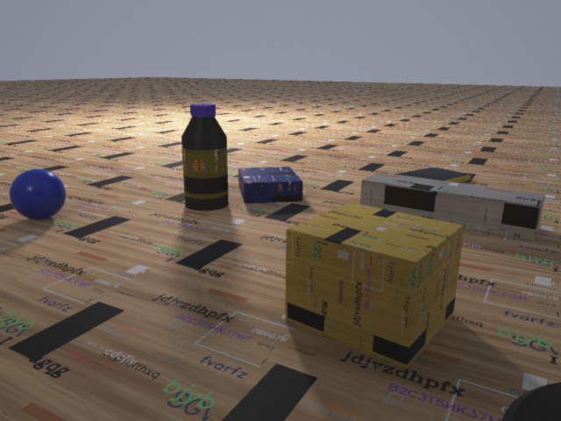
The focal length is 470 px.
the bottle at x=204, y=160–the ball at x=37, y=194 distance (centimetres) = 18.2
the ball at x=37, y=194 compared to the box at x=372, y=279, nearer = box
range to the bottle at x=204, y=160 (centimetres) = 55.3
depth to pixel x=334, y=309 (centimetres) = 29.7
